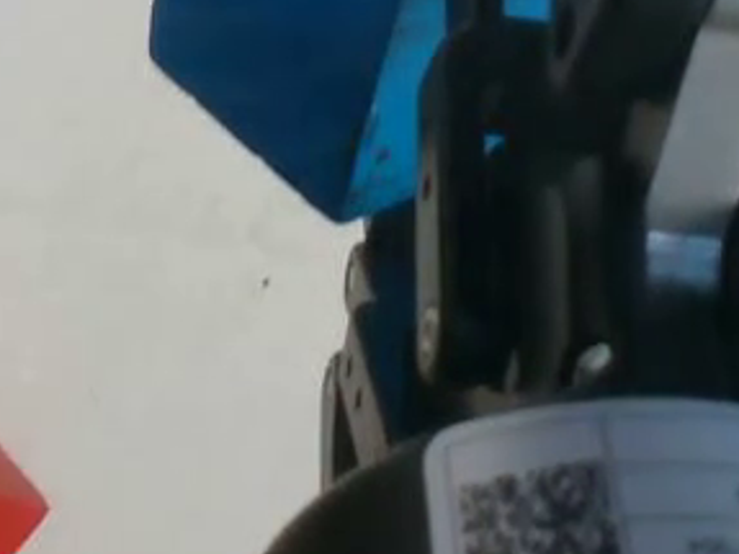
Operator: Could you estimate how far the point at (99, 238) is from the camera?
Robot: Its depth is about 400 millimetres.
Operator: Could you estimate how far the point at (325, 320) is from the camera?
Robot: Its depth is about 502 millimetres.
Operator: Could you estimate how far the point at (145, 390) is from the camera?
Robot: Its depth is about 456 millimetres.
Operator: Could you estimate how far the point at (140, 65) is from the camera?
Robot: Its depth is about 372 millimetres.
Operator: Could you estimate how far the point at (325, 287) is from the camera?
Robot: Its depth is about 490 millimetres.
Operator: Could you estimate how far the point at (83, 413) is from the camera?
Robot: Its depth is about 441 millimetres.
